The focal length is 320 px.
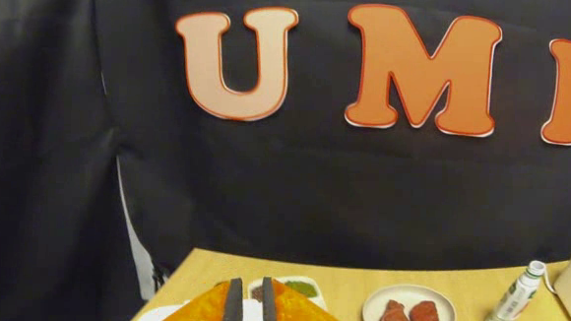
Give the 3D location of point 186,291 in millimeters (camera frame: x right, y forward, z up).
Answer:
(-225, 653, -353)

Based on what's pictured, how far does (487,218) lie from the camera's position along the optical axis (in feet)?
2.28

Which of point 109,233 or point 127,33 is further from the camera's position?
point 109,233

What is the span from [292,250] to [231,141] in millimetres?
404

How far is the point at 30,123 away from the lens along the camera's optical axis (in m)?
0.58

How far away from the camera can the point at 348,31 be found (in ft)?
2.11

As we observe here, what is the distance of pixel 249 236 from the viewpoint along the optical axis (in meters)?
0.93

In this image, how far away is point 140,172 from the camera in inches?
38.48

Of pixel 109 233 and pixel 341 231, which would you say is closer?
pixel 341 231

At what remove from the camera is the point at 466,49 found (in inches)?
22.97

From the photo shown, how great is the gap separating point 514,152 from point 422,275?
414 millimetres

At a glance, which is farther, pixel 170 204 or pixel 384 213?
pixel 170 204

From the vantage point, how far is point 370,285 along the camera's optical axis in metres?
0.68

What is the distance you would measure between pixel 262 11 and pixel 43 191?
0.77 meters

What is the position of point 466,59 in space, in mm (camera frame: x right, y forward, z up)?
(413, 591, 251)

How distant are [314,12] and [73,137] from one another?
0.75 m

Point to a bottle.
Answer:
(516, 297)

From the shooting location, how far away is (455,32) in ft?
1.90
